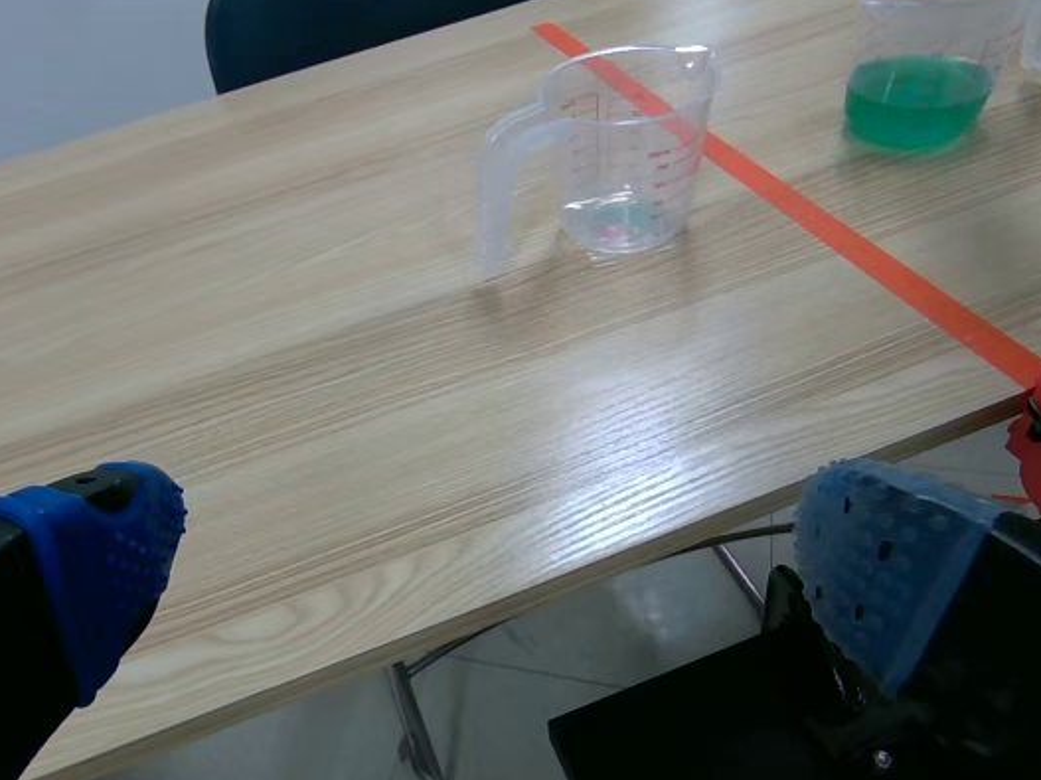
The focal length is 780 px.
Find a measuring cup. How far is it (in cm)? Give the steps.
Position in the image: (605, 95)
Opposite edges: (580, 57), (613, 254)
Size in the image = √((613 − 580)² + (254 − 57)²) = 200 px
Physical size ≈ 11.1 cm
Distance = focal length × physical size ÷ size in the image = 780 × 11.1 ÷ 200 = 43.3 cm
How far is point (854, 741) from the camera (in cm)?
45.6
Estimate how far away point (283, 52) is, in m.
0.716
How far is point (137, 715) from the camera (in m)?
0.300
